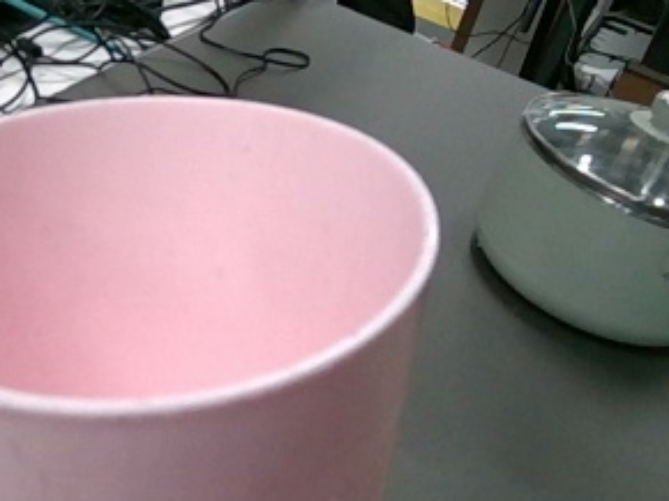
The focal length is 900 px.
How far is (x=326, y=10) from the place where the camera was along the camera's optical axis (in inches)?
52.41

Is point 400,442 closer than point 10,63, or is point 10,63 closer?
point 400,442

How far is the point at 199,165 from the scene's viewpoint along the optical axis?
0.134m

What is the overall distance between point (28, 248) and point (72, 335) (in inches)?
0.68

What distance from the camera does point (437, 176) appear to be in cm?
99.4

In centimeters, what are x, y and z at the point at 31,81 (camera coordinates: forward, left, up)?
(91.9, 32.2, 17.9)

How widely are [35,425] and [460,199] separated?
911 millimetres

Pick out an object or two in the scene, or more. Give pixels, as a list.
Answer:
- cup [139, 389]

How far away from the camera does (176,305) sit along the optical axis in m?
0.142

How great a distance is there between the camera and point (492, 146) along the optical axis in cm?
110.1

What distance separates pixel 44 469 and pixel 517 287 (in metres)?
0.775

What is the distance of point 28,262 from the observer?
12.9 centimetres

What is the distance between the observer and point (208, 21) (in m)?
1.167

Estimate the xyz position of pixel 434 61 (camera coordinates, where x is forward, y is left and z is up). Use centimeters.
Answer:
(128.6, -13.8, 26.6)

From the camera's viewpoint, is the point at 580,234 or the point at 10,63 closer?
the point at 580,234

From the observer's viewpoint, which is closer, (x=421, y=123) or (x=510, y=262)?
(x=510, y=262)

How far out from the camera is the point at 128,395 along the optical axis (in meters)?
0.147

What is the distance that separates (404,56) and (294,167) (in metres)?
1.167
